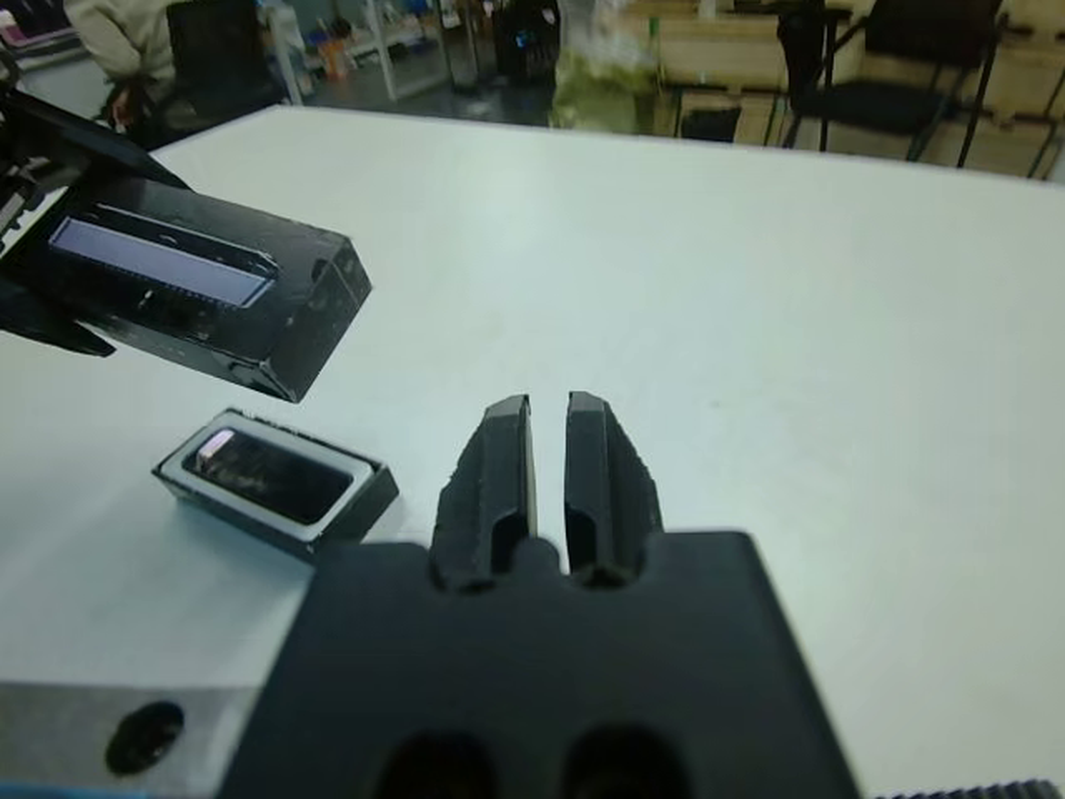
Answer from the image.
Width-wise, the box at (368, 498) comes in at 2 inches.
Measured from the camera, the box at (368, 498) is 9 inches away.
